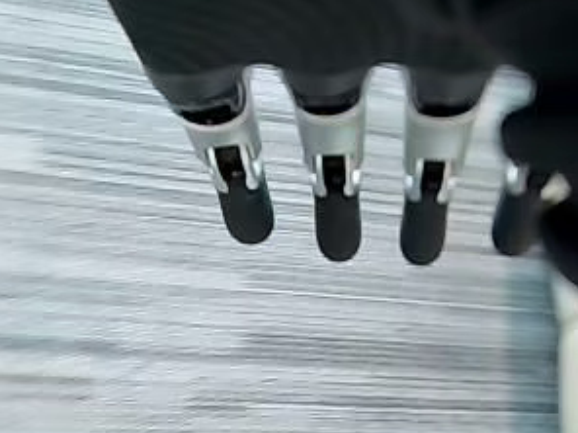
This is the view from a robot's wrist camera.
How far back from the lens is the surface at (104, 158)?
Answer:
About 70.6cm.
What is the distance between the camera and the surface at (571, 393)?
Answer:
It's roughly 60.4cm from the lens.
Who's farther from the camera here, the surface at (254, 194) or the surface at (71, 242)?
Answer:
The surface at (71, 242), I'd say.
